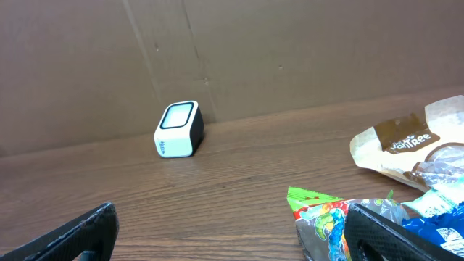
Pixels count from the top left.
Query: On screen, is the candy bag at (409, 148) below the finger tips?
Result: no
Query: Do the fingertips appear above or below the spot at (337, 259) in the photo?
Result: above
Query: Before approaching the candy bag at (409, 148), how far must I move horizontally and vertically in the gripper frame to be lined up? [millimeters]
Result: 245 millimeters to the right, 85 millimeters down
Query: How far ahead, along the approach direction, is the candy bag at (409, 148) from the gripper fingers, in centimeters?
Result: 21.0 centimeters
